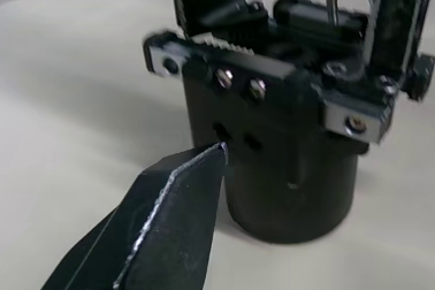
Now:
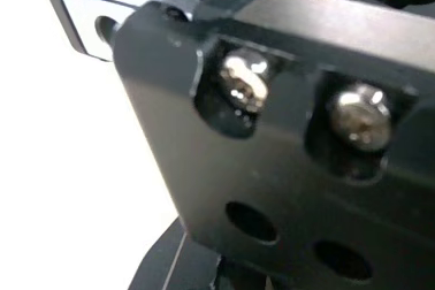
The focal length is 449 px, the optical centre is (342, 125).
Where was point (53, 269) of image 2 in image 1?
[113, 200]
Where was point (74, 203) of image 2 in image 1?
[124, 168]
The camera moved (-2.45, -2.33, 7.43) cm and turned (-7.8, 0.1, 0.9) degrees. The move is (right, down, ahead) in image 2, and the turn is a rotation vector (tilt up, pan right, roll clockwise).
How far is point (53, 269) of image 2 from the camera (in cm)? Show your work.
In image 1: (113, 200)
Lens distortion: too large to triangulate
Depth ≈ 9.1 cm
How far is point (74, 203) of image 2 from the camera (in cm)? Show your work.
In image 1: (124, 168)
Lens distortion: small
With the camera's turn undone = (124, 168) rotated by (7.8, -0.1, -0.9) degrees = (124, 110)
Shift in y = 110 − 203 = -93 px
Pixels from centre = 110 − 125 = -15 px
Depth = (focal length × move down − pixels from centre × move ahead) / shift = (449 × (-2.33) − (-15) × 7.43) / (-93) = (-1046.17 − (-111.45)) / (-93) = -934.72 / (-93) = 10.1 cm
